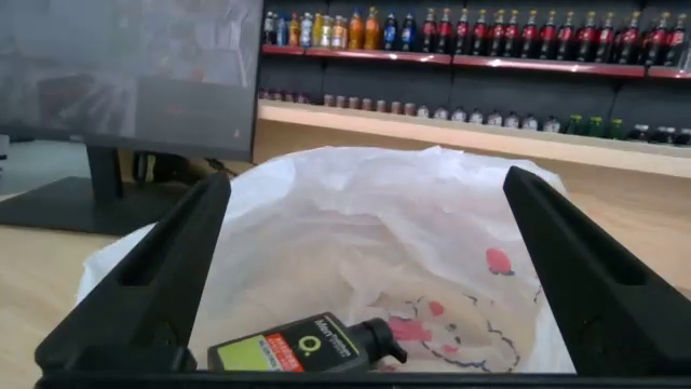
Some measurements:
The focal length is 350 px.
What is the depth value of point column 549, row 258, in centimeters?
Around 10 cm.
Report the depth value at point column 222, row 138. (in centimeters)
Around 48 cm.
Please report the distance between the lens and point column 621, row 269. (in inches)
Around 3 in.
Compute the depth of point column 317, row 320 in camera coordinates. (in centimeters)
Around 28 cm.
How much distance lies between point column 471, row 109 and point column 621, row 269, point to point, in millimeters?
Around 1844 mm.
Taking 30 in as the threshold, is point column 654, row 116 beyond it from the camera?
Yes.
